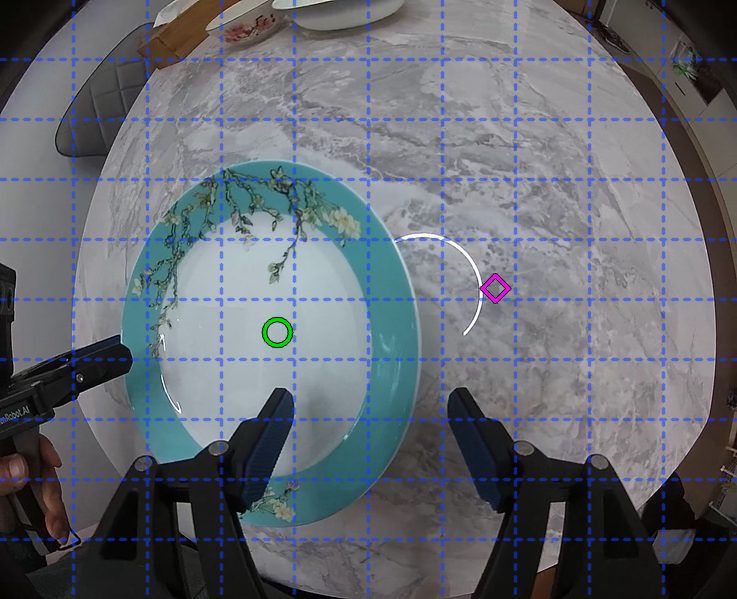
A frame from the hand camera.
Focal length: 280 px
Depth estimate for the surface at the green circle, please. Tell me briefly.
It's 16.2 centimeters away.
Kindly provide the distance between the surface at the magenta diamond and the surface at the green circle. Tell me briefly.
It's about 12.9 centimeters.
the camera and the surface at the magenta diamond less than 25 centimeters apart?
yes
